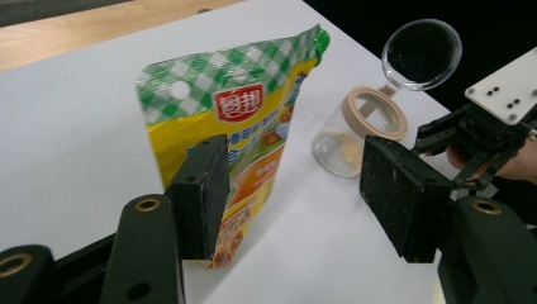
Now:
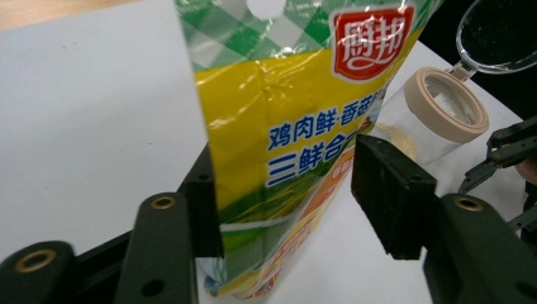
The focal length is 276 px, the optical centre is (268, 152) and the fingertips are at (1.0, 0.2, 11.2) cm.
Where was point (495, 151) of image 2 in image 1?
[419, 141]
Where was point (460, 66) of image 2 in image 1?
[389, 84]
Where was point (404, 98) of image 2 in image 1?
[342, 114]
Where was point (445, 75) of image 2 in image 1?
[375, 93]
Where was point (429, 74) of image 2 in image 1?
[362, 92]
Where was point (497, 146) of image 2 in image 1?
[420, 137]
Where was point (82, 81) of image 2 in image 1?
[80, 106]
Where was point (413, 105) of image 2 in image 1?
[347, 120]
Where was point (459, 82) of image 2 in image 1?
[387, 98]
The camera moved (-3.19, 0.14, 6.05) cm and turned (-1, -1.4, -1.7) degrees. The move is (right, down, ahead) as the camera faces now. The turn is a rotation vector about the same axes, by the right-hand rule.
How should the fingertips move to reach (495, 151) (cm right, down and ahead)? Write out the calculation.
Match in image 1: (419, 141)
Lens distortion: small
With the camera's turn undone = (419, 141) rotated by (1, 1.4, 1.7) degrees = (428, 141)
Shift in x = 428 - 495 = -67 px
Pixels from centre = 428 - 268 = 160 px
Depth = (focal length × move right - pixels from centre × move ahead) / shift = (276 × (-3.19) - 160 × 6.05) / (-67) = (-880.44 - 968) / (-67) = -1848.44 / (-67) = 27.6 cm
Right of the camera ≈ 23.0 cm
Down from the camera ≈ -0.1 cm
Offset = (right, down, depth) - fingertips = (23.0, -0.1, 27.6) - (1.0, 0.2, 11.2) = (22.0, -0.3, 16.4) cm
Would the fingertips close on that exact spot? no
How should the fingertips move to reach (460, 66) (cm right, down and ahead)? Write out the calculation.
Match in image 1: (389, 84)
Lens distortion: small
With the camera's turn undone = (389, 84) rotated by (1, 1.4, 1.7) degrees = (400, 82)
Shift in x = 400 - 460 = -60 px
Pixels from centre = 400 - 268 = 132 px
Depth = (focal length × move right - pixels from centre × move ahead) / shift = (276 × (-3.19) - 132 × 6.05) / (-60) = (-880.44 - 798.6) / (-60) = -1679.04 / (-60) = 28.0 cm
Right of the camera ≈ 19.7 cm
Down from the camera ≈ -8.8 cm
Offset = (right, down, depth) - fingertips = (19.7, -8.8, 28.0) - (1.0, 0.2, 11.2) = (18.7, -9.0, 16.8) cm
Would the fingertips close on that exact spot? no
